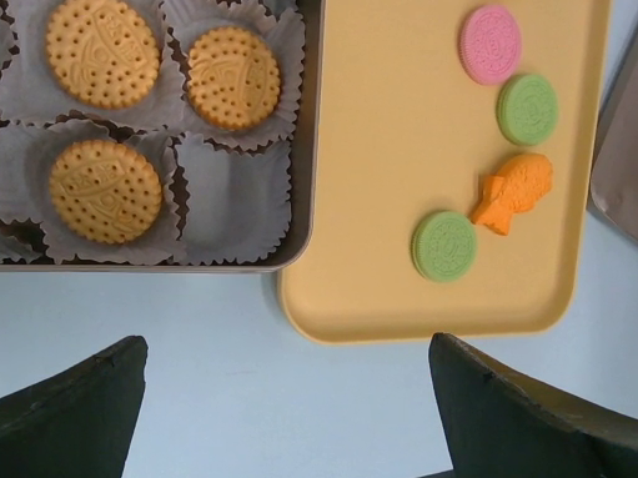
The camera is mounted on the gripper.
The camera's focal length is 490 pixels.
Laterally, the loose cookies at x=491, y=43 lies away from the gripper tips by 0.123 m to the right.
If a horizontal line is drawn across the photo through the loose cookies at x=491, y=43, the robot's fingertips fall below it.
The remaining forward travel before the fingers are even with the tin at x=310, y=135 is 0.108 m.
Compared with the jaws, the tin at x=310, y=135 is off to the right.
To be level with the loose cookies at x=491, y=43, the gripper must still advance 0.220 m.
